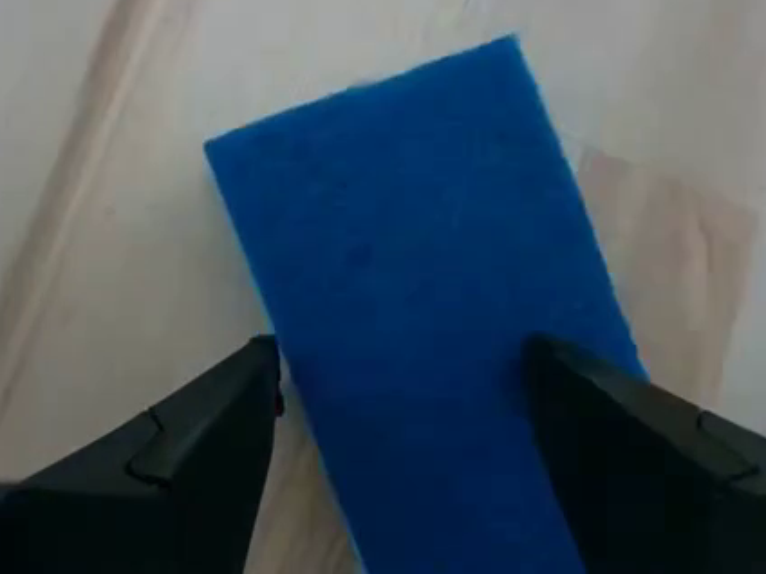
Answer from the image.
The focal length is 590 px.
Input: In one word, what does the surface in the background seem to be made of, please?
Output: Wood
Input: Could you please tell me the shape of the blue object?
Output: Rectangular
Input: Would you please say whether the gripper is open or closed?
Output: The gripper is open.
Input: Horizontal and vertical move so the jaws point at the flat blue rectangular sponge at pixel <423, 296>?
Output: 0.3 centimeters to the right and 1.3 centimeters up.
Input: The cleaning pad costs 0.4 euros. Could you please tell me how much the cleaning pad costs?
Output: 0.4 euros
